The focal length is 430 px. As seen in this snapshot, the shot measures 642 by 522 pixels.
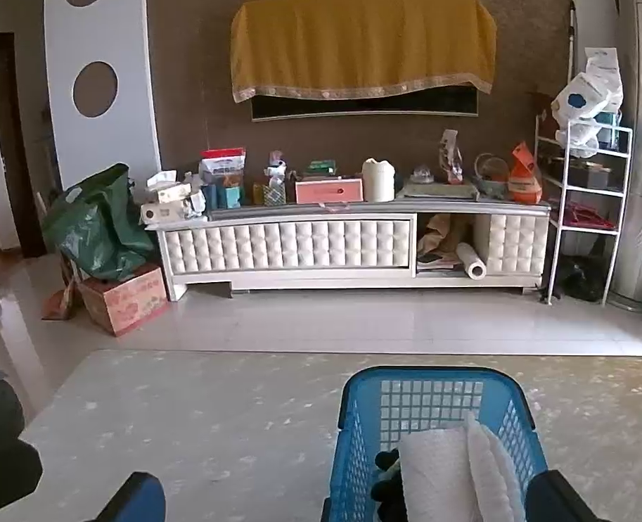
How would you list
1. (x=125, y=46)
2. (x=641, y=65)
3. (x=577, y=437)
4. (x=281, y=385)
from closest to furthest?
(x=577, y=437)
(x=281, y=385)
(x=641, y=65)
(x=125, y=46)

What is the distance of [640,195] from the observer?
1455mm

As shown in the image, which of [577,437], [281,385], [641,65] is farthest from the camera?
[641,65]

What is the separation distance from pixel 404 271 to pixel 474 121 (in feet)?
2.47

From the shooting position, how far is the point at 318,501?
1.338ft

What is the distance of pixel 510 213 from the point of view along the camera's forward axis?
5.304 feet

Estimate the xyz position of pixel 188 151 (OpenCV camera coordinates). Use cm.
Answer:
(-64.0, -55.3, 200.3)

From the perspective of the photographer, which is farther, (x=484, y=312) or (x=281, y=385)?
(x=484, y=312)

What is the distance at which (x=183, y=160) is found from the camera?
6.635 feet

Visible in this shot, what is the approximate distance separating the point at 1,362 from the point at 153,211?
1.03m

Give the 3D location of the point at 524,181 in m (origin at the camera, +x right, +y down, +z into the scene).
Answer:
(0.792, -0.344, 1.562)

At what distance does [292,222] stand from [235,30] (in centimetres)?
91.8

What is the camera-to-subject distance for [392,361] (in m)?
0.65

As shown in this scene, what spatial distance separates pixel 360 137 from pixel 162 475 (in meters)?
1.67

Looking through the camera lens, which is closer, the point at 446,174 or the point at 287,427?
the point at 287,427

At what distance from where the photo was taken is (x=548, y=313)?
5.178 feet

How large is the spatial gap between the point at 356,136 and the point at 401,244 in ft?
1.76

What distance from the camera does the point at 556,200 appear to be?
156.3cm

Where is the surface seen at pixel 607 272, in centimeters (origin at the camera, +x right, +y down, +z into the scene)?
(124.8, -0.7, 160.1)

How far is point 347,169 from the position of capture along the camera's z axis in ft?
5.72

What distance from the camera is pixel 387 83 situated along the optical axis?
1.72m

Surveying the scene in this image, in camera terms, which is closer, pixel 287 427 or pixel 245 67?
pixel 287 427

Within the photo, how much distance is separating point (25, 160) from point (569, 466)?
3859 mm
